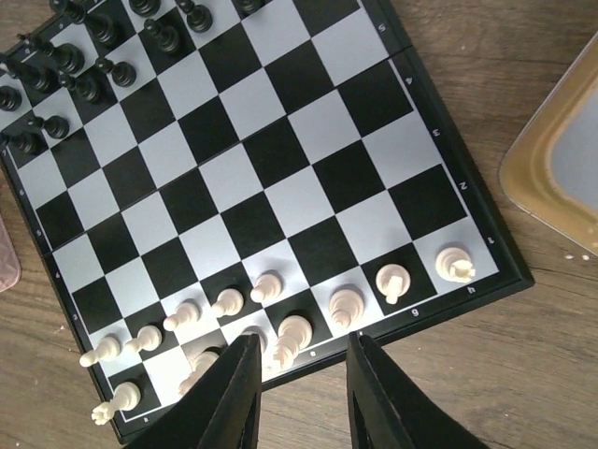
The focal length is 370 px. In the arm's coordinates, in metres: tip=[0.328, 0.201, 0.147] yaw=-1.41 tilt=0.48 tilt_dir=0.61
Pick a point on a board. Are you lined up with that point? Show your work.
Board: pixel (291, 147)
Where the gripper would land: (348, 284)
Error right in the image ≈ -0.032 m
Error up in the image ≈ 0.079 m
Image right, in the arm's axes = (cos(yaw), sin(yaw)) = (cos(-1.41), sin(-1.41)) = (0.160, -0.987)
Image up, in the arm's axes = (-sin(yaw), cos(yaw)) = (0.987, 0.160)
Move = error right * image right + error up * image up = -0.032 * (0.160, -0.987) + 0.079 * (0.987, 0.160) = (0.073, 0.044) m
New position = tip + move = (0.328, 0.201) + (0.073, 0.044) = (0.401, 0.245) m
Distance to move = sqrt(0.073^2 + 0.044^2) = 0.085 m
Lined up (within 0.02 m)? 0.085 >= 0.02, so no
